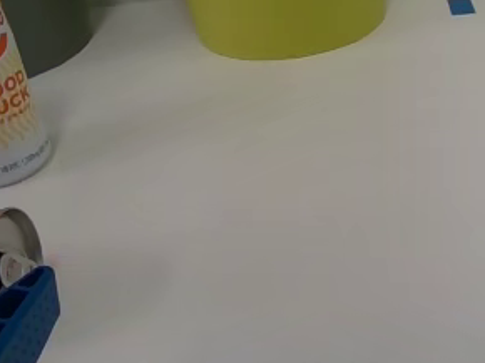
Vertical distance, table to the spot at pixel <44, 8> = 48 mm
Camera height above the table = 204 mm
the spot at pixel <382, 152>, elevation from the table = 0 mm
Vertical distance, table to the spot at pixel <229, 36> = 19 mm
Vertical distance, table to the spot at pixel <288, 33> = 21 mm
